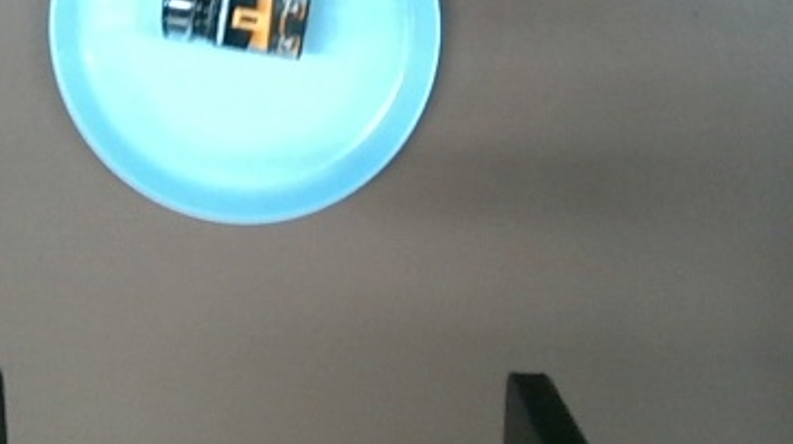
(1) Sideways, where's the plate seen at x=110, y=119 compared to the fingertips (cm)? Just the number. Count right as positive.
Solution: -8.8
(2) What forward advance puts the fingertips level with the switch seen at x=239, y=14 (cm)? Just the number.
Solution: 22.8
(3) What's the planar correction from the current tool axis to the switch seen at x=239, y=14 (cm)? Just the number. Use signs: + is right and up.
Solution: -2.1, +8.1
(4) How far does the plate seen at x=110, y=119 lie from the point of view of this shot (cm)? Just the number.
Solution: 41.7
